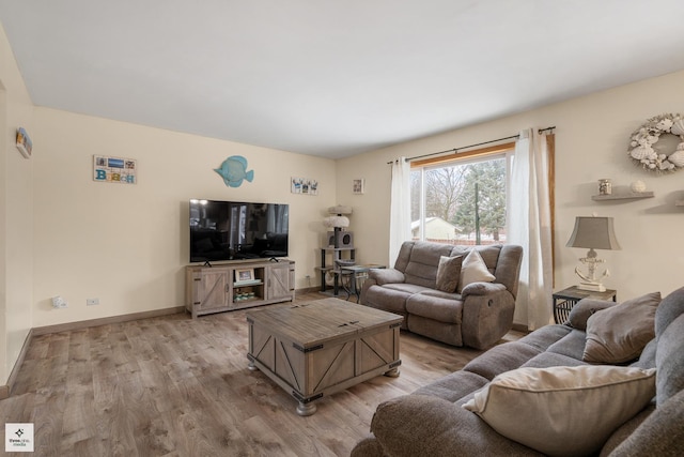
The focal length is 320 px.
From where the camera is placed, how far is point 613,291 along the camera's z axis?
278cm

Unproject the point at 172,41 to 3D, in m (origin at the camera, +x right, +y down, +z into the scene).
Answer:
(-1.16, -1.28, 2.17)

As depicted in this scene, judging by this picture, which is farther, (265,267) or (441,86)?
(265,267)

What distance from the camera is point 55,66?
251 cm

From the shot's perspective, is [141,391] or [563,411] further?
[141,391]

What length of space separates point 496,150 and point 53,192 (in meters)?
4.93

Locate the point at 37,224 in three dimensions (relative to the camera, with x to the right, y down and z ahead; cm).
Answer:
(-316, -4, 330)

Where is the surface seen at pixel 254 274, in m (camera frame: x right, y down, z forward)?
(-1.28, 0.67, 4.66)

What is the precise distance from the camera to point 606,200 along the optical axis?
9.59ft

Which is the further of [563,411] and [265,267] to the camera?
[265,267]

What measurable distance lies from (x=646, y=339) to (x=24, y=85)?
4744 mm

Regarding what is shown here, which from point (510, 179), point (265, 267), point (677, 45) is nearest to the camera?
point (677, 45)

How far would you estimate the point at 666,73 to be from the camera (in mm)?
2607

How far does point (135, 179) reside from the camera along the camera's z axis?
388 cm

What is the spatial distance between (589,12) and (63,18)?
10.3ft

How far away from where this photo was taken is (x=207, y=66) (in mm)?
2514

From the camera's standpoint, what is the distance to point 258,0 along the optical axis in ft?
5.85

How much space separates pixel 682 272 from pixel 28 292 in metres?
5.84

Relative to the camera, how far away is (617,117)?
2863 millimetres

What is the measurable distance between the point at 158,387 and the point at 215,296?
1.83m

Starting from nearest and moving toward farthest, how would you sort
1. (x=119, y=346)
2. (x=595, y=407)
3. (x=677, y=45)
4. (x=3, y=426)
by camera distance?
(x=595, y=407) < (x=3, y=426) < (x=677, y=45) < (x=119, y=346)

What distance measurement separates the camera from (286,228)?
4965mm

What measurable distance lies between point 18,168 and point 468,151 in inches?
175
